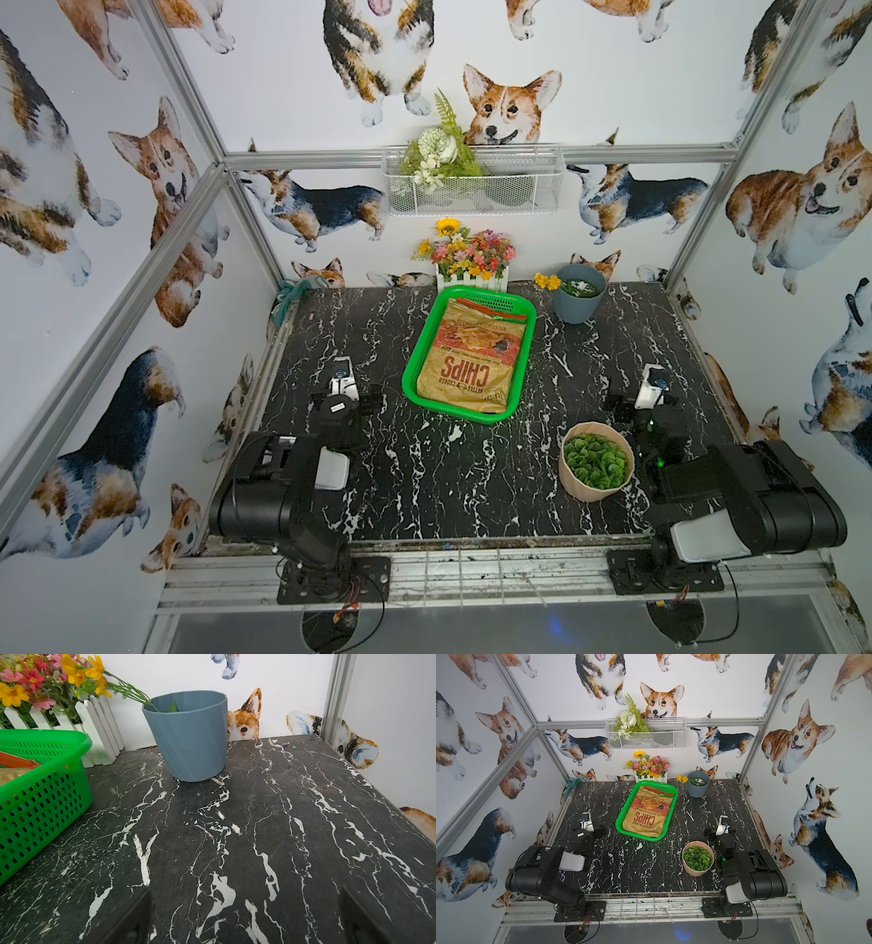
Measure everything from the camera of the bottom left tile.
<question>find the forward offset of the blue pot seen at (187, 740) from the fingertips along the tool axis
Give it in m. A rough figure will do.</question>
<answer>~0.22 m</answer>
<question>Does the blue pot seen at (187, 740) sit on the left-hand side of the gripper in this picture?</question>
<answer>yes</answer>
